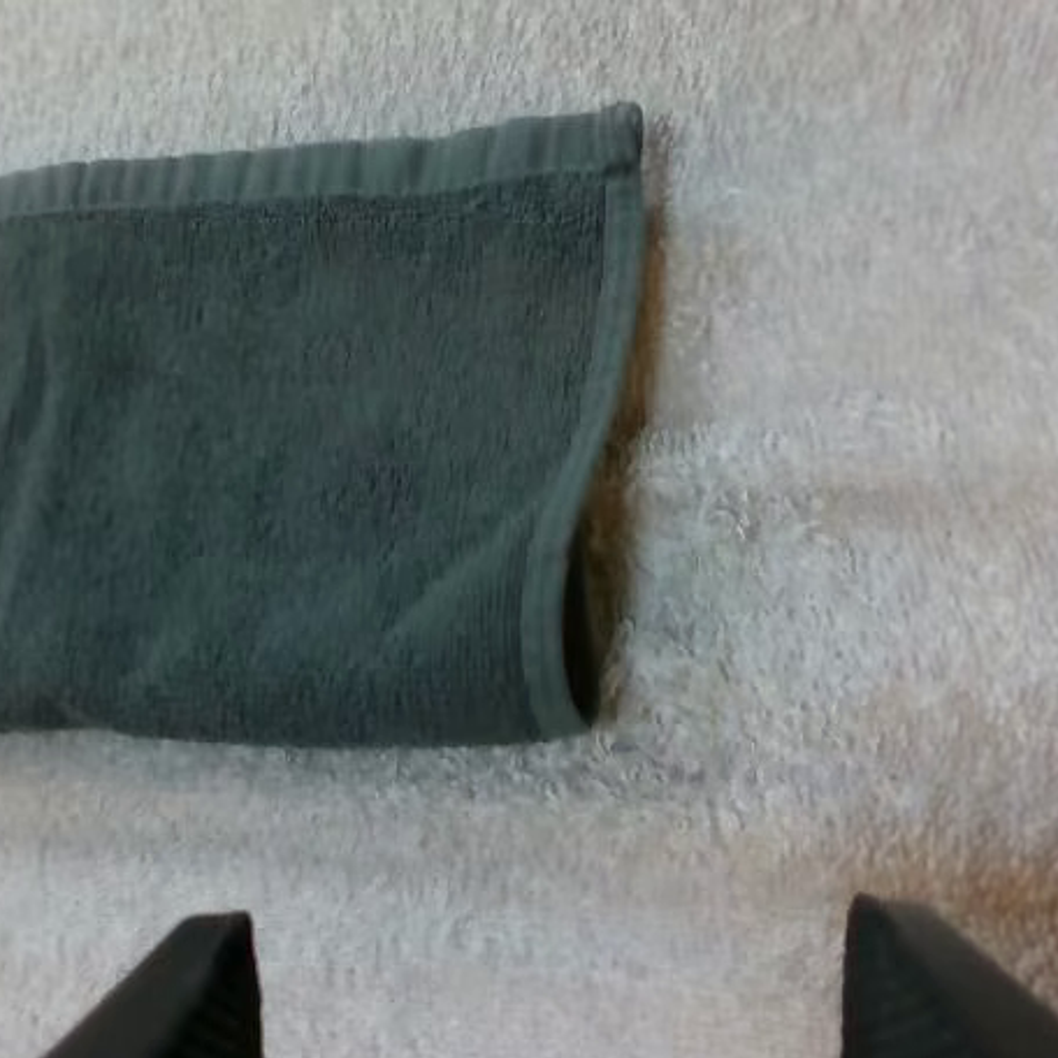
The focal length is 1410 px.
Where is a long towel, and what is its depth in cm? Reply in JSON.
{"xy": [172, 444], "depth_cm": 32.3}
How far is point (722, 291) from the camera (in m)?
0.297
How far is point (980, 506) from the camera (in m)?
0.270
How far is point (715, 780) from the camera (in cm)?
28.4
